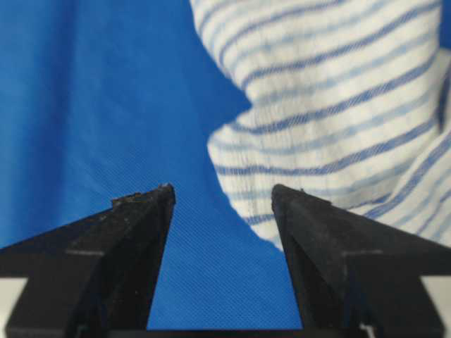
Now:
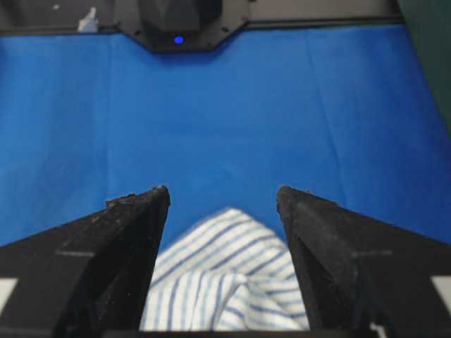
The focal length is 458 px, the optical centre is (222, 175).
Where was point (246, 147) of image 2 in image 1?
out of view
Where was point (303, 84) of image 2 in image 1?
out of view
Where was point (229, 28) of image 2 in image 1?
out of view
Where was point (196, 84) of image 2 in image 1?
out of view
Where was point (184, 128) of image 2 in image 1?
out of view
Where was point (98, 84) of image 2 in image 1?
out of view
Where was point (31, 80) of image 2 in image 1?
out of view
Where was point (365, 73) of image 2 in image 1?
out of view
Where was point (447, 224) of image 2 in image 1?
out of view
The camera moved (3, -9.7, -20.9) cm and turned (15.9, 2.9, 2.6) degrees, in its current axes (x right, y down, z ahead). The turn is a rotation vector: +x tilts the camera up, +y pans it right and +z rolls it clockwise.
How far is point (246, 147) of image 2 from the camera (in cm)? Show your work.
Same point in image 1: out of view, so can't triangulate
Depth ≈ 46.7 cm
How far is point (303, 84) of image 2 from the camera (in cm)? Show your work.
Same point in image 1: out of view, so can't triangulate
Depth ≈ 50.6 cm
